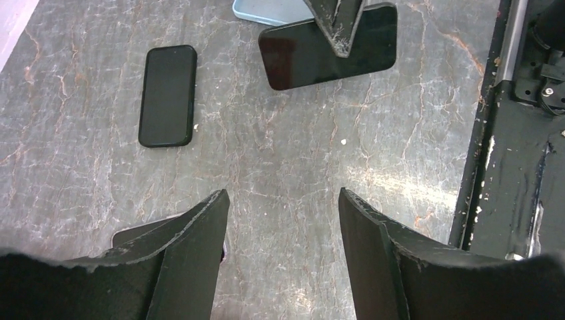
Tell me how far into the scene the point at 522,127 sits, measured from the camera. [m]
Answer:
About 0.353 m.
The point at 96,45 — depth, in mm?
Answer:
About 450 mm.
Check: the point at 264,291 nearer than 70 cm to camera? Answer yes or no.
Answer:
Yes.
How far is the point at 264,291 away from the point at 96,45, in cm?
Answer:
About 44.7 cm.
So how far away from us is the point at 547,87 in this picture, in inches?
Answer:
About 13.8 in.
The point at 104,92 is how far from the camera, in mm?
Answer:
About 430 mm.
